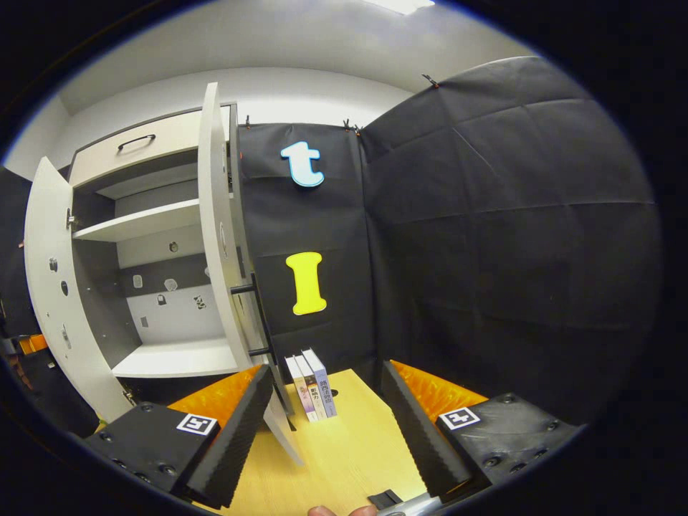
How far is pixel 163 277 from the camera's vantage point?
0.698ft

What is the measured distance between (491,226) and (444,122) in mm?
165

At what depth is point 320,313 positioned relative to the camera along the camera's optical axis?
36.8cm

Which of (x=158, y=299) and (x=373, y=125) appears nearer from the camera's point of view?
(x=158, y=299)

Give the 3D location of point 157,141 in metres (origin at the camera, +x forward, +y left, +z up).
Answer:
(0.124, 0.156, 0.117)

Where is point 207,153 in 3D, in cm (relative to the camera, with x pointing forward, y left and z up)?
(7.2, 5.4, 4.9)

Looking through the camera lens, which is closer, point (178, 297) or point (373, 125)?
point (178, 297)

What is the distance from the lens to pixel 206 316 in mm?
235

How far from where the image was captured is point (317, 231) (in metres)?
0.37

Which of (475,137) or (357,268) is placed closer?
(475,137)

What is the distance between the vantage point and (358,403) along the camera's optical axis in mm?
234

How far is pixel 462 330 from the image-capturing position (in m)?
0.26

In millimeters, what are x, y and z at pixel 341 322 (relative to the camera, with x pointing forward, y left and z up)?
(385, 3, -126)

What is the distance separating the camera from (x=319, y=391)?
0.663 feet

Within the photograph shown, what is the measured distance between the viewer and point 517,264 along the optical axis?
19.1 centimetres

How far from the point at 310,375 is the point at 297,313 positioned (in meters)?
0.16

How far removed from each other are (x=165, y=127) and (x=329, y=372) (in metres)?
0.47

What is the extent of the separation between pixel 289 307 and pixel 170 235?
214 mm

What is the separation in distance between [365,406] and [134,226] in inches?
13.24

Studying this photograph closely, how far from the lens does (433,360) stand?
1.004ft

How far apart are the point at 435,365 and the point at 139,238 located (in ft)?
1.52
